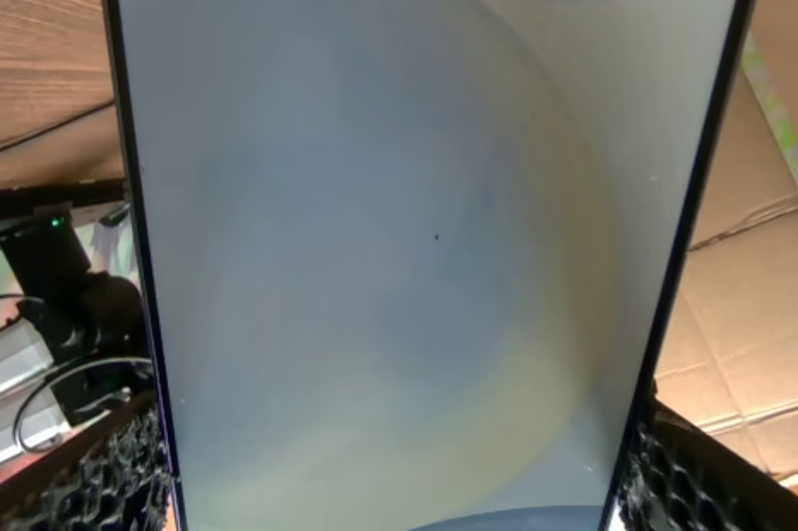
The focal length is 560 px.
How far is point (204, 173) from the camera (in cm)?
7.3
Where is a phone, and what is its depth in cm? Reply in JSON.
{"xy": [422, 86], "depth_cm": 6.9}
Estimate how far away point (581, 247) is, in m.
0.077
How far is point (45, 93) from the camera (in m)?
0.362
